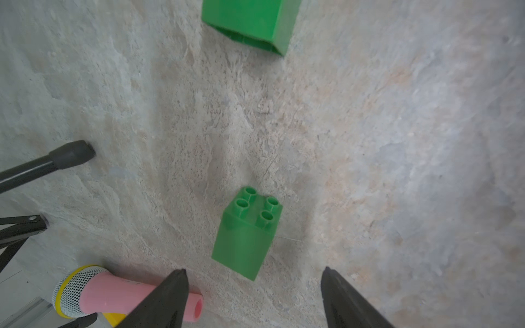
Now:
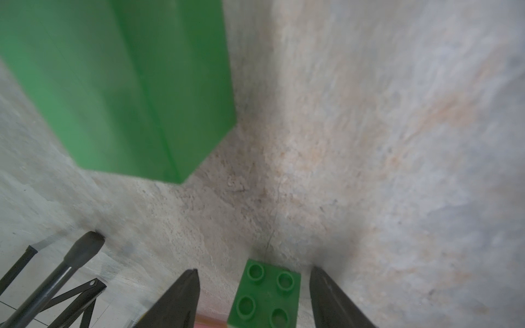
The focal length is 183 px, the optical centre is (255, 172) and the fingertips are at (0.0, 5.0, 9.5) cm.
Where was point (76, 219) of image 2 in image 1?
[72, 126]
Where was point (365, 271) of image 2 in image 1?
[332, 202]
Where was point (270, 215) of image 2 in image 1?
[279, 140]
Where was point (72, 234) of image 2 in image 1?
[50, 146]
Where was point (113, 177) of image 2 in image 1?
[155, 82]
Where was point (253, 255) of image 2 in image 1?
[249, 182]
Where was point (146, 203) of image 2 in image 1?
[173, 115]
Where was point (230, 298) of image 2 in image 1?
[202, 241]
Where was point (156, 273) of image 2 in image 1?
[132, 208]
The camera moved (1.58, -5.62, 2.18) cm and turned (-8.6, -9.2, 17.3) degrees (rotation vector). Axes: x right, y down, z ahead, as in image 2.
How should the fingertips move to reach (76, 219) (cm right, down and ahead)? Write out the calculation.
In image 1: (72, 126)
Lens distortion: small, but non-square pixels can throw off triangulation
Depth by eye ≈ 16.0 cm
Right of the camera ≈ -15.7 cm
Down from the camera ≈ 3.9 cm
From the fingertips = (right, down, depth) - fingertips = (-15.7, 3.9, 16.0) - (0.0, 5.0, 9.5) = (-15.7, -1.1, 6.5) cm
Between the fingers? no
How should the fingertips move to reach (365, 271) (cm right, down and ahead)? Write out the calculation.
In image 1: (332, 202)
Lens distortion: small
With the camera's turn undone = (332, 202) rotated by (8.6, 9.2, -17.3) degrees = (371, 145)
Shift in y = 145 - 271 = -126 px
Pixels from centre = 145 - 172 = -27 px
Depth = (focal length · move down - pixels from centre · move ahead) / shift = (183 · (-5.62) - (-27) · 2.18) / (-126) = (-1028.46 - (-58.86)) / (-126) = -969.6 / (-126) = 7.7 cm
Right of the camera ≈ 4.7 cm
Down from the camera ≈ 3.9 cm
From the fingertips = (right, down, depth) - fingertips = (4.7, 3.9, 7.7) - (0.0, 5.0, 9.5) = (4.7, -1.1, -1.8) cm
Between the fingers? no
